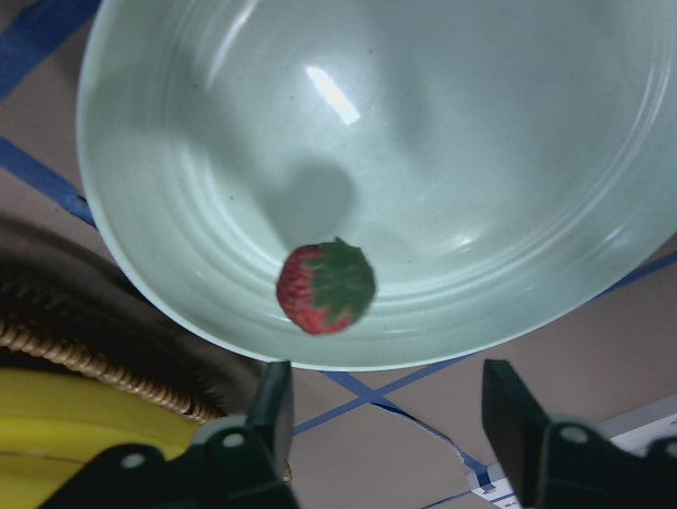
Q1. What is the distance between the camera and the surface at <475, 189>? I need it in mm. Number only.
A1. 182

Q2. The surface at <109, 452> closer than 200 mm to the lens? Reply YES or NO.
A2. YES.

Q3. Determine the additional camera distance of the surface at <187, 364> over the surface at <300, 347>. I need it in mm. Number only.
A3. 34

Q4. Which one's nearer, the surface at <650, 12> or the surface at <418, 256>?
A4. surface at <650, 12>

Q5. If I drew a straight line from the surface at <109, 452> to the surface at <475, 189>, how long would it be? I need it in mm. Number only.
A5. 137

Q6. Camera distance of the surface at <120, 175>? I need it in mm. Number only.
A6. 140

